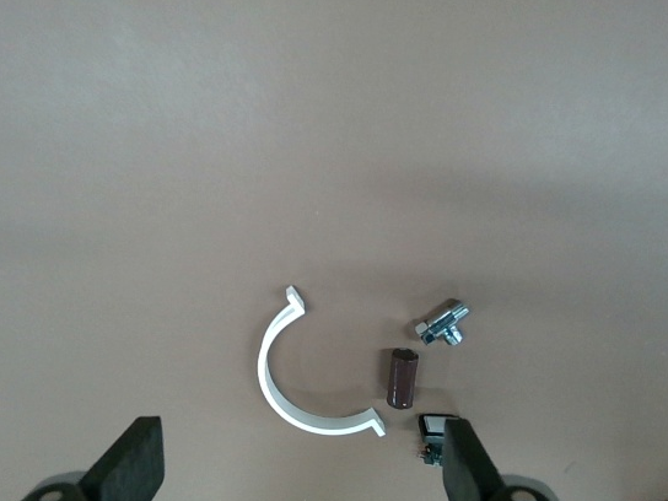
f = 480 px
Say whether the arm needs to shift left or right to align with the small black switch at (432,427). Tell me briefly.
Right, as far as I can tell.
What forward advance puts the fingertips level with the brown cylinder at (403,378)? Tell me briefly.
It's 13.7 inches.
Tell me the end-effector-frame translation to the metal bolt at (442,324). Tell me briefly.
Shift 5.0 inches right, 1.2 inches down and 13.4 inches forward.
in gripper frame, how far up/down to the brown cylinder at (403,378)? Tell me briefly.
It's 3.6 inches down.
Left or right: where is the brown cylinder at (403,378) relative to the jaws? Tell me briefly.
Pretty sure it's right.
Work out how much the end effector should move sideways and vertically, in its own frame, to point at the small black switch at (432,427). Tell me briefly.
Shift 4.8 inches right and 6.0 inches down.
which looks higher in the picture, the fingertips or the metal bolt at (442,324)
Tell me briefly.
In the picture, the metal bolt at (442,324) appears higher than the fingertips.
